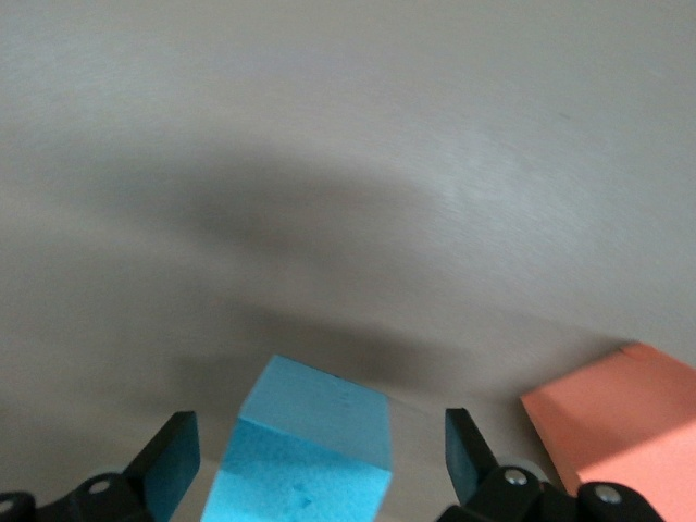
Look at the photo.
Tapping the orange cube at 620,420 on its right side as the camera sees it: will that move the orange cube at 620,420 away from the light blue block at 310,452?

no

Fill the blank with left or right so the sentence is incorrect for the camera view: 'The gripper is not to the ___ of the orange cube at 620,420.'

left

